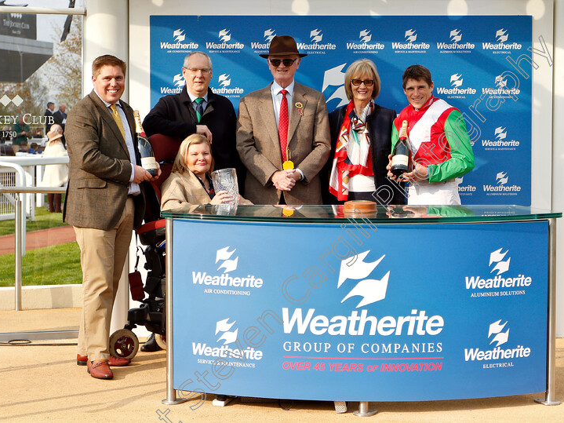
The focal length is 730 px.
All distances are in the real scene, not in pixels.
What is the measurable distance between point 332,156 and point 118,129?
1.70 m

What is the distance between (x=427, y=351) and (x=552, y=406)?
893mm

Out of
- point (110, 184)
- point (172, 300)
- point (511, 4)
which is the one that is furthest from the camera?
point (511, 4)

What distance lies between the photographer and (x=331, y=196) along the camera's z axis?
589 centimetres

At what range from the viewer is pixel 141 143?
517 cm

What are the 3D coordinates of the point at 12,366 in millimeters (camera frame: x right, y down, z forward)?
(-1999, 1145, 5460)

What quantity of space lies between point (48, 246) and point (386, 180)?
3.40 m

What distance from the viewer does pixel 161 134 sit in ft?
17.8

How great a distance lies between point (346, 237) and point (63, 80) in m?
3.65

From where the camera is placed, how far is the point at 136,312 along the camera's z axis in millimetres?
5319

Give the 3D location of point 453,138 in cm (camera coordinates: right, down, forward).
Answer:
(126, -53, 534)

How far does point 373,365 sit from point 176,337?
114cm

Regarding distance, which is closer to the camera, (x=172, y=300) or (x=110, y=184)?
(x=172, y=300)

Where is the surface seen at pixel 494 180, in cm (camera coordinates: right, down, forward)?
(186, -27, 638)

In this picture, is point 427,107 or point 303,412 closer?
point 303,412

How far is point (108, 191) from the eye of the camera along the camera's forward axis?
5.03 metres

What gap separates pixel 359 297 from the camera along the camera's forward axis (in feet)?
13.3

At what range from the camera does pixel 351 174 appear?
219 inches

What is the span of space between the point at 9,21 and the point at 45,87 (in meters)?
0.65

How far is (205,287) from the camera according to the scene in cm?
417

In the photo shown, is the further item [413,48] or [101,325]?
[413,48]

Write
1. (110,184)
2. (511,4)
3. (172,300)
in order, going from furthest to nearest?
(511,4), (110,184), (172,300)

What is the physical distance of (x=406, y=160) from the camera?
5.10m
